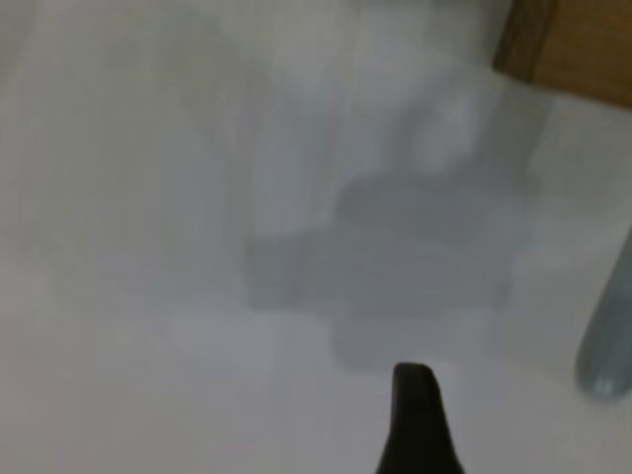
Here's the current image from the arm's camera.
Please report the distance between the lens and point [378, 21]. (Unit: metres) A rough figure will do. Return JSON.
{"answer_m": 0.14}
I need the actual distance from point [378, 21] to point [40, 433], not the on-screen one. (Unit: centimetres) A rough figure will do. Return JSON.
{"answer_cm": 15}
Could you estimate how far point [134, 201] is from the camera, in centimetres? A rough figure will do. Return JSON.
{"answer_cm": 16}
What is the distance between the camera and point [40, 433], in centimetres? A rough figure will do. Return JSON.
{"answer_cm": 18}
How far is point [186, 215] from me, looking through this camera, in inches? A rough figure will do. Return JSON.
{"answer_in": 6}
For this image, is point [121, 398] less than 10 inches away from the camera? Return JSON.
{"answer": true}
